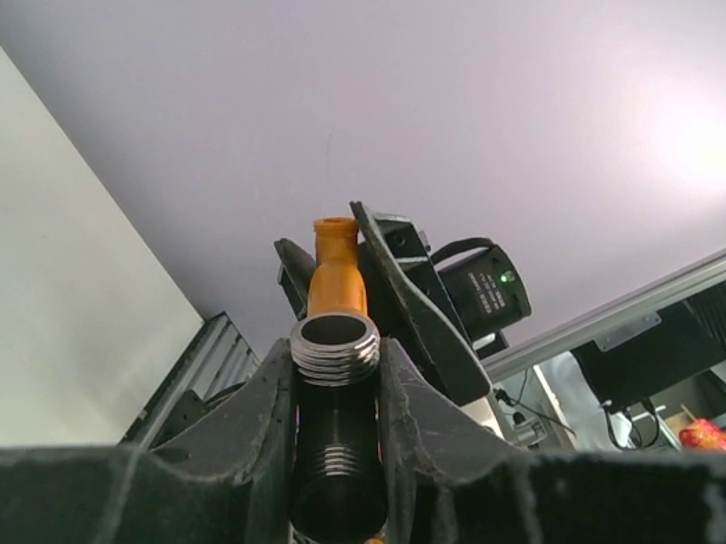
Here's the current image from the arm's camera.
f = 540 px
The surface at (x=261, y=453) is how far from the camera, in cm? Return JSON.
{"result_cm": 7.6}

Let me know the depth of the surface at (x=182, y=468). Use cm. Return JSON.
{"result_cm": 6.5}

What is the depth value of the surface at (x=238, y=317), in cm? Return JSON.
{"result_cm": 88.2}

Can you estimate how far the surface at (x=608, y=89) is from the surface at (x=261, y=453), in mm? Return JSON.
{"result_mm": 800}

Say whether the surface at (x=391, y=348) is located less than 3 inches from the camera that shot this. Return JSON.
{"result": false}

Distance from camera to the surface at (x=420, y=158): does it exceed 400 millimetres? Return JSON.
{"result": true}

